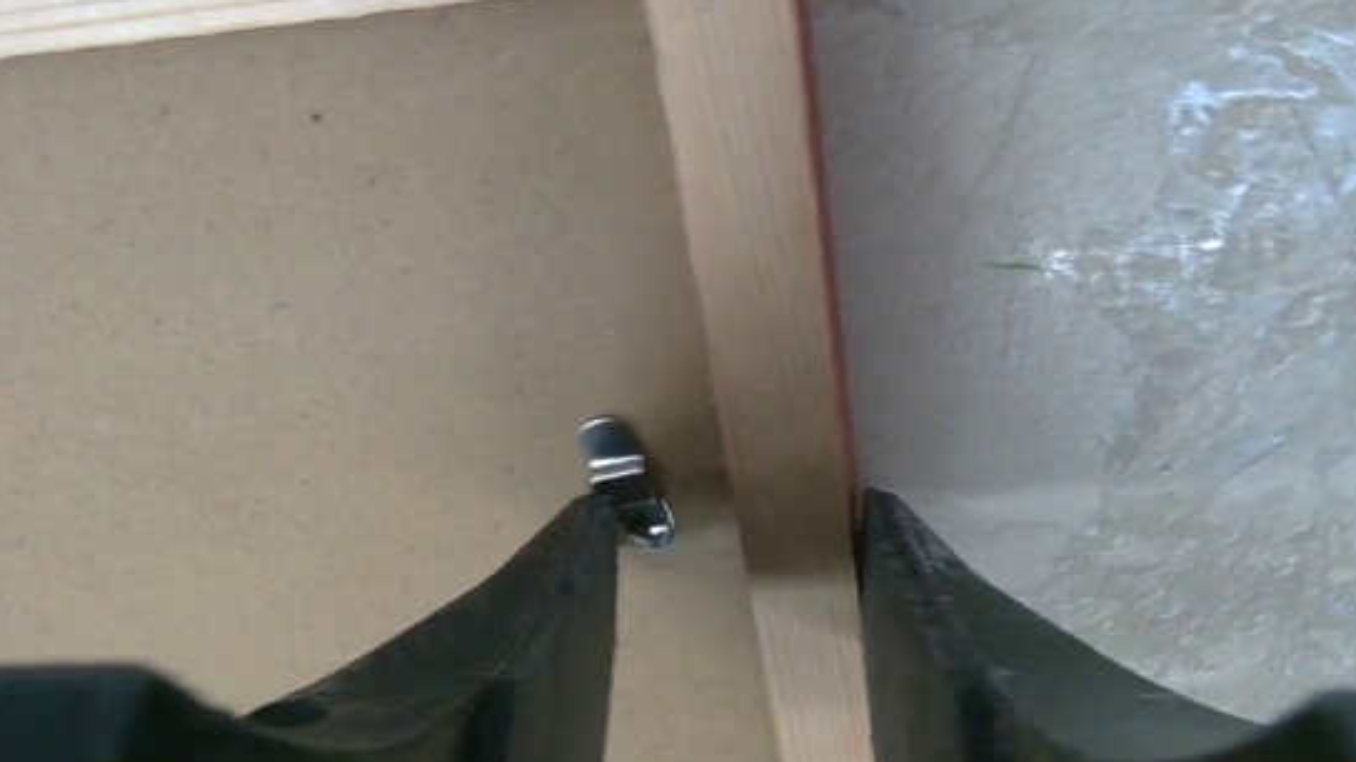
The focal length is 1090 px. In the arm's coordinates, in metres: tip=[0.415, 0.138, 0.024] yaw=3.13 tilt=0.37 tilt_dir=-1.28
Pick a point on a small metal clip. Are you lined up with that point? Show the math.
Small metal clip: pixel (620, 470)
Going straight down, the gripper lands at: (740, 521)
Error right in the image ≈ -0.018 m
Error up in the image ≈ 0.005 m
Image right, in the arm's axes = (cos(yaw), sin(yaw)) = (cos(3.13), sin(3.13)) = (-1.000, 0.012)
Image up, in the arm's axes = (-sin(yaw), cos(yaw)) = (-0.012, -1.000)
Move = error right × image right + error up × image up = -0.018 × (-1.000, 0.012) + 0.005 × (-0.012, -1.000) = (0.018, -0.005) m
Target = tip + move = (0.415, 0.138) + (0.018, -0.005) = (0.433, 0.133) m
Distance to move = √(0.018² + (-0.005)²) = 0.019 m
Lined up (within 0.02 m)? 0.019 < 0.02, so yes
